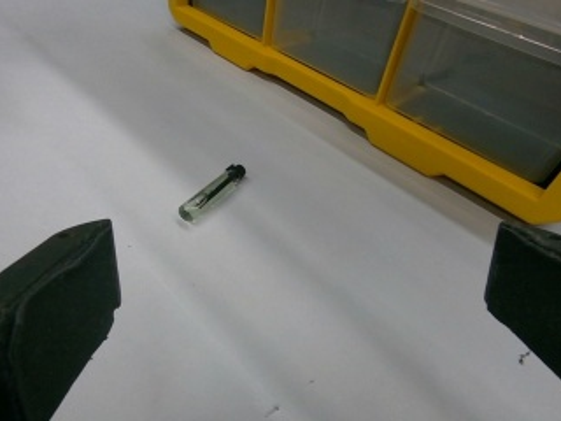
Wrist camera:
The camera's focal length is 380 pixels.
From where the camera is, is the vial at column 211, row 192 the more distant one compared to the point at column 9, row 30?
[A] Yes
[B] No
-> B
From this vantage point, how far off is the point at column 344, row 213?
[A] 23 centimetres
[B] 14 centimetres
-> A
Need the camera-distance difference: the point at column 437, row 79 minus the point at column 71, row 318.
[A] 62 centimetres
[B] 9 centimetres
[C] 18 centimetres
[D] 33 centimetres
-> C
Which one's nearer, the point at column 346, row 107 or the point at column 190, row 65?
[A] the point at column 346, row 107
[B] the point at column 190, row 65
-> A
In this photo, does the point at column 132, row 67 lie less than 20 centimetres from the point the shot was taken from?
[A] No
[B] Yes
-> A
